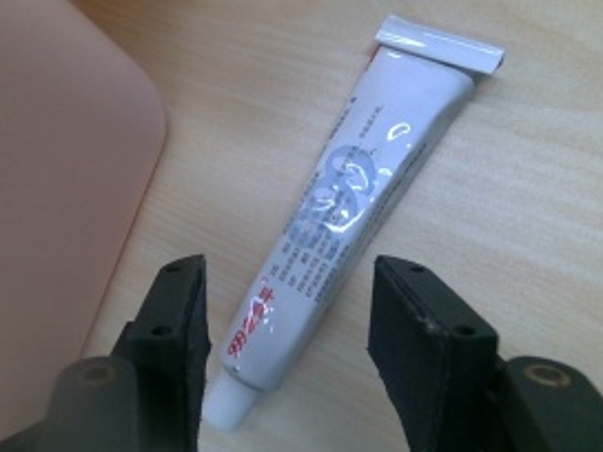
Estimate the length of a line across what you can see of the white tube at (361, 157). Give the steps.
True size ≈ 10.9 cm
Edges: (222, 359), (448, 33)
Size in pixels = √((448 - 222)² + (359 - 33)²) = 397 px
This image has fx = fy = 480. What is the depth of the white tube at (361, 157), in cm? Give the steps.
Depth = focal length × true size / size in pixels = 480 × 10.9 / 397 = 13.2 cm
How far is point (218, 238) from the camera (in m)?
0.158
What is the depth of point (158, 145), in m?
0.158
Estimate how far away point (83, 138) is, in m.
0.122
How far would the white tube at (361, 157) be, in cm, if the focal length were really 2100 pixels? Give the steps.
Depth = focal length × true size / size in pixels = 2100 × 10.9 / 397 = 57.7 cm
